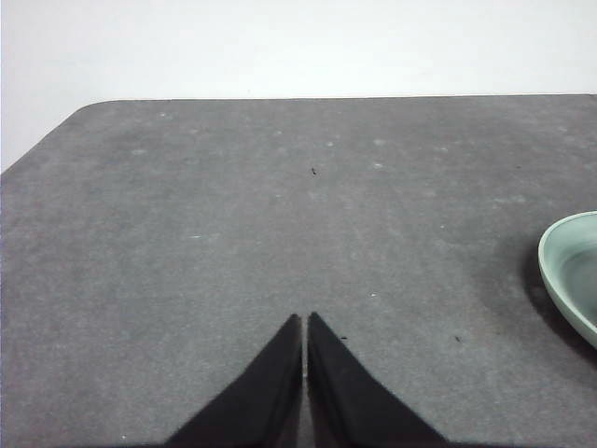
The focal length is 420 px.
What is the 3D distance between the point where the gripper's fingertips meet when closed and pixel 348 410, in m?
0.05

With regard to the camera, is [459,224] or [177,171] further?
[177,171]

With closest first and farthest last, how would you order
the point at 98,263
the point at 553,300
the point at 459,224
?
1. the point at 553,300
2. the point at 98,263
3. the point at 459,224

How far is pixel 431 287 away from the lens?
0.31 meters

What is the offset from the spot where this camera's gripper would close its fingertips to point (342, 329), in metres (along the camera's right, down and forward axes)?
(0.024, 0.039, 0.156)

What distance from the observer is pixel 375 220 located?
392 mm

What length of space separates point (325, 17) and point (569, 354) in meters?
0.56

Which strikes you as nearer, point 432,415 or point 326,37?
point 432,415

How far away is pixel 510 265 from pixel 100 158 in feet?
1.47

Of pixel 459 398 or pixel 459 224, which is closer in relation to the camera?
pixel 459 398

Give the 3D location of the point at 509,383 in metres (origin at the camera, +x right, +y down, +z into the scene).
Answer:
(0.118, 0.091, 0.245)

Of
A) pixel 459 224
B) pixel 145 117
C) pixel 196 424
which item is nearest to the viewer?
pixel 196 424

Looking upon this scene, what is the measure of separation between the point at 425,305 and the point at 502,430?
0.09m

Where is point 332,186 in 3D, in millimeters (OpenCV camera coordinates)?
(29, -41, 449)

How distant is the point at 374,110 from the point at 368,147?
14.8cm

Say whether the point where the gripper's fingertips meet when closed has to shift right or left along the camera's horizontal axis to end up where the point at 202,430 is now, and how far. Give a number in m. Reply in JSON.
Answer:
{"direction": "left", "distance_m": 0.018}

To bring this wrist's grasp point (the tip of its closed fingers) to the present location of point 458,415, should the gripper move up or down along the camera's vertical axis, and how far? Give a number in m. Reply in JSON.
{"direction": "down", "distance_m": 0.073}

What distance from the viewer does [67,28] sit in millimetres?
620

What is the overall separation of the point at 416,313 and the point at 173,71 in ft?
1.83

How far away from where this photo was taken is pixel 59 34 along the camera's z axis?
24.52 inches

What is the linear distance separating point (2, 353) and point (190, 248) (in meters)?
0.14

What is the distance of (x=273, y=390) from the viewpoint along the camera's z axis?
81mm

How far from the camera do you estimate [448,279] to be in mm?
322

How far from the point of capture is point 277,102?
0.69m

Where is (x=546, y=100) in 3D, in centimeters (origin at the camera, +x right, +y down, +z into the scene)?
(39.9, -20.6, 70.7)

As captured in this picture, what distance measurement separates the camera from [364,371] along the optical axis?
0.09m

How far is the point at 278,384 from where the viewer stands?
83 mm
